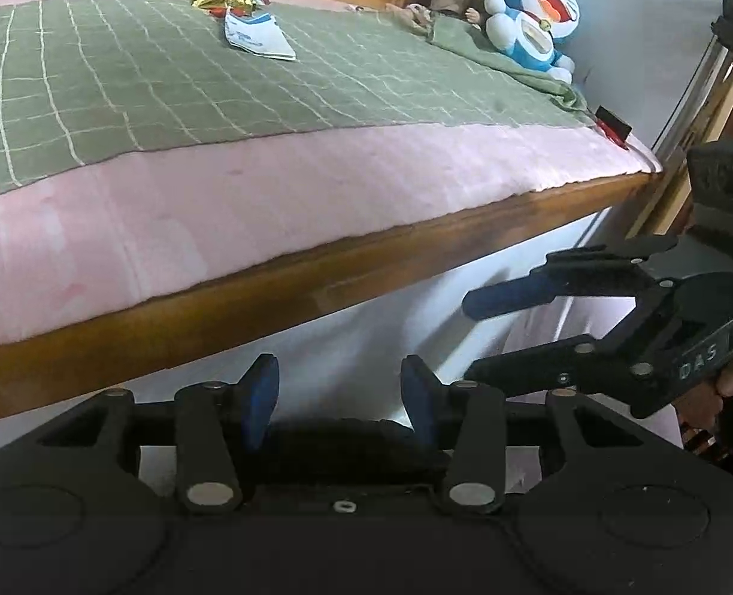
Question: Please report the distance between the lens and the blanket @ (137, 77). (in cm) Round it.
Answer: 22cm from the camera.

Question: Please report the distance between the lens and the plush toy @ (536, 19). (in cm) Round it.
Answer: 64cm from the camera.

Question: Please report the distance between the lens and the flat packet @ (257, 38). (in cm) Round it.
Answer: 34cm from the camera.

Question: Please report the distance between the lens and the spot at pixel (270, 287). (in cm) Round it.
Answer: 17cm from the camera.

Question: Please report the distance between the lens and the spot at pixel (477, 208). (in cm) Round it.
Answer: 26cm from the camera.

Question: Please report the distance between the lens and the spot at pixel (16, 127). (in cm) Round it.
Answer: 15cm from the camera.

